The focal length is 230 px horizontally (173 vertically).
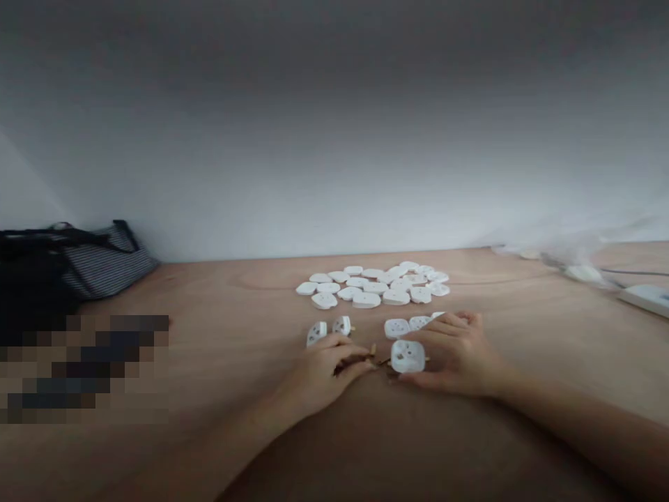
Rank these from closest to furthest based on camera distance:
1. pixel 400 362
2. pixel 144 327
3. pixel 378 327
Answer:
pixel 400 362, pixel 378 327, pixel 144 327

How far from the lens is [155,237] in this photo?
0.999 m

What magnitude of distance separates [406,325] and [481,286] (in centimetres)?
21.0

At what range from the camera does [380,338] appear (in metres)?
0.327

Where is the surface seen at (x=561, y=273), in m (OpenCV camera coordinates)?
(0.513, 0.068, 0.430)

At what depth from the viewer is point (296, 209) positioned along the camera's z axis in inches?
30.47

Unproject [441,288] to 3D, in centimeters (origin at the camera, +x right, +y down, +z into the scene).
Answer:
(21.6, 10.0, 42.6)

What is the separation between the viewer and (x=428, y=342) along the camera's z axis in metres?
0.242

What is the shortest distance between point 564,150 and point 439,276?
491mm

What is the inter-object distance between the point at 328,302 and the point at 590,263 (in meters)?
0.558

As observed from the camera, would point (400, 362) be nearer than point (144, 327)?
Yes

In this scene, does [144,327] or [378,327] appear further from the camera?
[144,327]

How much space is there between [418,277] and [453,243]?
0.243 metres

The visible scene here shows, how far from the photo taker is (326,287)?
0.484m

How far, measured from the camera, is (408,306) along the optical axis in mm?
386

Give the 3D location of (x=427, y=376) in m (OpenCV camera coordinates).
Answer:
(0.097, 0.176, 0.223)

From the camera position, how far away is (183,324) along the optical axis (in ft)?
1.459

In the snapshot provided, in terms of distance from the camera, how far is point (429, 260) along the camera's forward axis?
56.4 cm

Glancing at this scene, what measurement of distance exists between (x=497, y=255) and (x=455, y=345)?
0.478 metres

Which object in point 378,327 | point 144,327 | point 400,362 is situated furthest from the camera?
point 144,327

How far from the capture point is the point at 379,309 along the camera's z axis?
0.390 metres

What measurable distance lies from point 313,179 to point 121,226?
0.515 m

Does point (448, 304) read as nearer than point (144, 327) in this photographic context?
Yes
